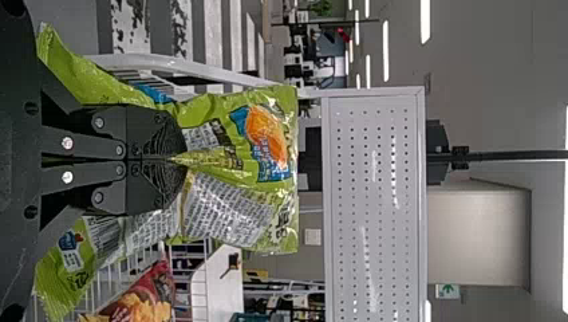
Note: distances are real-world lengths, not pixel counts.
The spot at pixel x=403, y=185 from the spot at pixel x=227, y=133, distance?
45.9 cm
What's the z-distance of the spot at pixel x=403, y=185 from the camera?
56.8 cm
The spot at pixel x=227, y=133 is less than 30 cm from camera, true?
yep
